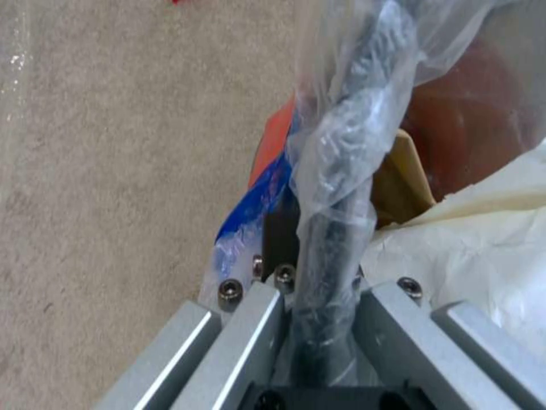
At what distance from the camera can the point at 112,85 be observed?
496mm

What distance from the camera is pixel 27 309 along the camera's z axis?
41.1cm

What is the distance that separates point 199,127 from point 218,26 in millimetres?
166

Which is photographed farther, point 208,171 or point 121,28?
point 121,28

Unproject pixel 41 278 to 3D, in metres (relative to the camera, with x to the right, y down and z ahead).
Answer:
(-0.354, 0.085, 0.421)

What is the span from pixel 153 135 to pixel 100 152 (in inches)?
3.51

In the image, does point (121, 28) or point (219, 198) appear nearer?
point (219, 198)

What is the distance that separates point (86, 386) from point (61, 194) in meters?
0.23

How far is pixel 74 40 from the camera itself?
50.8cm

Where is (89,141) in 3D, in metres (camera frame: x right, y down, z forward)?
(-0.313, -0.080, 0.470)

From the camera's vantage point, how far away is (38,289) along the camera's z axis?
16.45 inches

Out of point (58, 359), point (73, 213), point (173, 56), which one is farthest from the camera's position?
point (173, 56)

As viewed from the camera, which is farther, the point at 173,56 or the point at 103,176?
the point at 173,56

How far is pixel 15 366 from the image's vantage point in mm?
396

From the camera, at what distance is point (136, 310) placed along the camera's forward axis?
1.377ft

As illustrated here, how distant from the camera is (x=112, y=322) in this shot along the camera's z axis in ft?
1.36

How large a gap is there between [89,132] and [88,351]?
10.52 inches

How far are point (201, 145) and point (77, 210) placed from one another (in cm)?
21.4

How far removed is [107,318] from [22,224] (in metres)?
0.18

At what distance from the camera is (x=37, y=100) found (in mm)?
479

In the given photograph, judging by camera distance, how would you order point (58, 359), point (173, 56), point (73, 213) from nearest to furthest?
point (58, 359)
point (73, 213)
point (173, 56)

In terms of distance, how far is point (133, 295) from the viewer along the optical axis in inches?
16.67

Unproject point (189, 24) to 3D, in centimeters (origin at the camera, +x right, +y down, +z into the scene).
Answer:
(-15.9, -26.1, 53.4)
